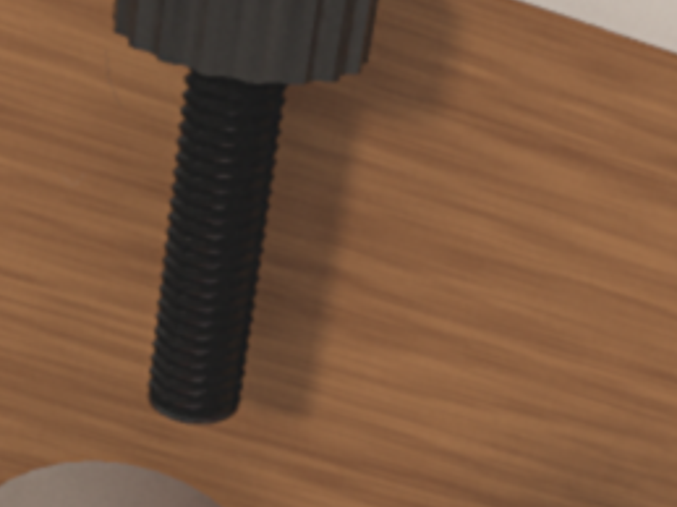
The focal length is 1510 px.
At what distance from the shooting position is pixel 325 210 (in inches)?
10.28

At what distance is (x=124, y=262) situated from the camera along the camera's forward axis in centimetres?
26.8

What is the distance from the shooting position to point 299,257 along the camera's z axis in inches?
10.44

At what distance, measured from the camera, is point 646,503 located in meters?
0.280

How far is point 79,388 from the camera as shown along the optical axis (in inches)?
10.99

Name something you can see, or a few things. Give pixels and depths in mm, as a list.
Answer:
- bolt (252,30): 210 mm

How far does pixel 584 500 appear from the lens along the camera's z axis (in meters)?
0.281

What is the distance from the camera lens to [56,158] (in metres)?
0.261
